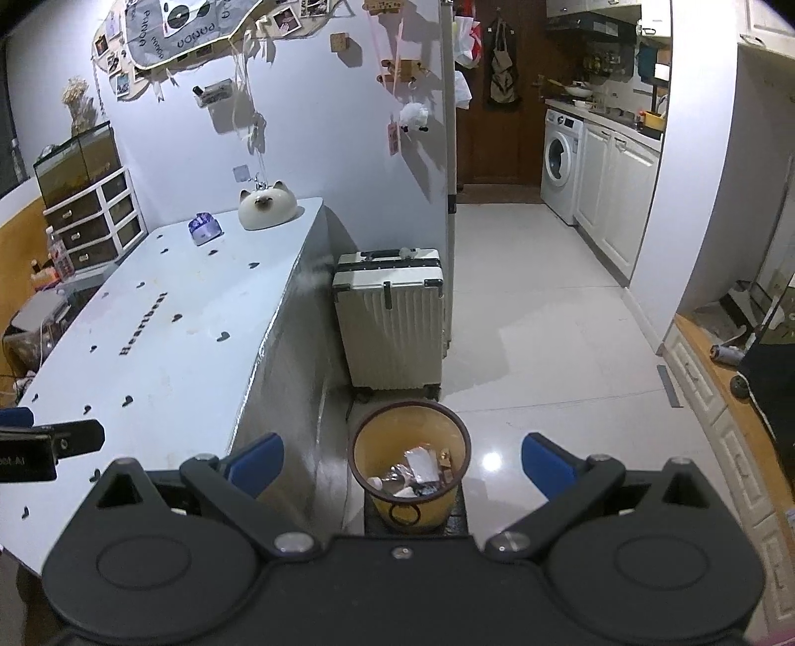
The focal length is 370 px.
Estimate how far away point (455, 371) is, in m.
1.55
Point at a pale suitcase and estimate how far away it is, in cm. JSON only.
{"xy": [387, 294], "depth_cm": 111.6}
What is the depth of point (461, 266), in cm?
214.1
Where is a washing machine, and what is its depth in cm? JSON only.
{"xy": [564, 128], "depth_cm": 218.1}
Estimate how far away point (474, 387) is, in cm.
147.4
